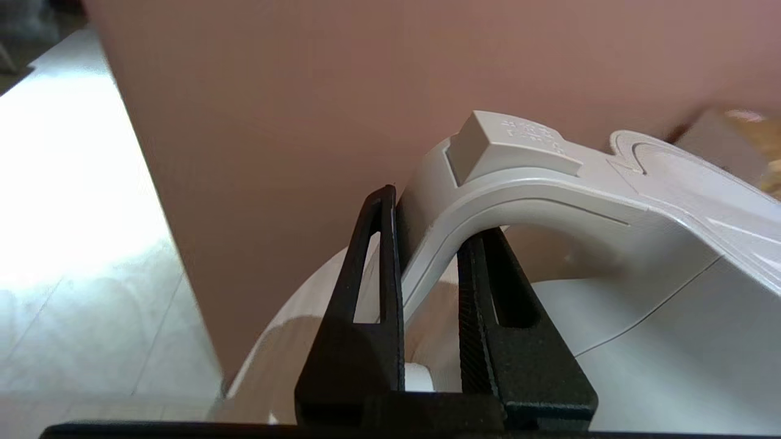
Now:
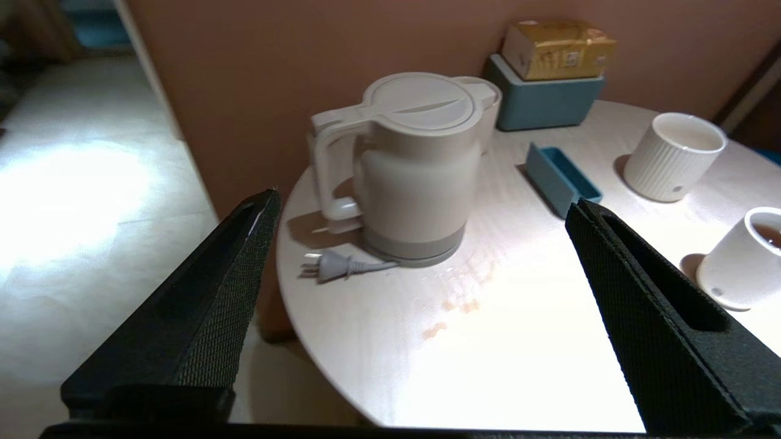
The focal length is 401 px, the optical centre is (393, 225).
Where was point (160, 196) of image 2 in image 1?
hidden
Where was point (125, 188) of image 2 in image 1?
[131, 164]
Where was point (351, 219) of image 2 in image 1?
out of view
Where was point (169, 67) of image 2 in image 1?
[138, 51]
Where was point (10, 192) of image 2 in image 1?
[7, 138]
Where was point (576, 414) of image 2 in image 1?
out of view
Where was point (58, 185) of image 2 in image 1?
[61, 142]
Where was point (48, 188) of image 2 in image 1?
[49, 143]
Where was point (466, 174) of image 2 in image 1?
out of view
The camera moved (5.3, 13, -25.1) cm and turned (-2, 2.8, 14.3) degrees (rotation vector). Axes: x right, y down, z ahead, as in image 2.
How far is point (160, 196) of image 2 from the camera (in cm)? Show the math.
In image 1: hidden, so can't triangulate
Estimated depth ≈ 160.0 cm
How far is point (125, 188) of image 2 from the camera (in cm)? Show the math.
In image 1: (131, 164)
Lens distortion: small
Corrected for the turn = (131, 164) rotated by (2, -2.8, -14.3) degrees = (92, 219)
Parallax in x = 92 − 125 = -33 px
Pixels from centre = 92 − 393 = -301 px
Depth = (focal length × move right − pixels from centre × move ahead) / parallax = (401 × 5.3 − (-301) × (-25.1)) / (-33) = (2125.3 − 7555.1) / (-33) = -5429.8 / (-33) = 164.5 cm
